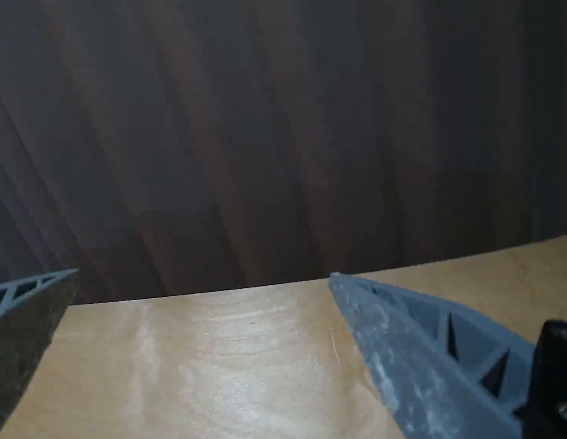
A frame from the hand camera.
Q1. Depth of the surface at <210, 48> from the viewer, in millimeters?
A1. The surface at <210, 48> sits about 744 mm away.

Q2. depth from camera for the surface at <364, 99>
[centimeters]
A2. That's 81.2 cm.

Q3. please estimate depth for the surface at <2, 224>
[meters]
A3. Roughly 1.025 m.

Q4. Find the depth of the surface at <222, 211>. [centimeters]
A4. Roughly 99.3 cm from the viewpoint.

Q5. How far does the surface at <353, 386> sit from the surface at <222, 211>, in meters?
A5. Estimated: 0.743 m.

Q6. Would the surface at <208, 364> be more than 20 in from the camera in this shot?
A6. no

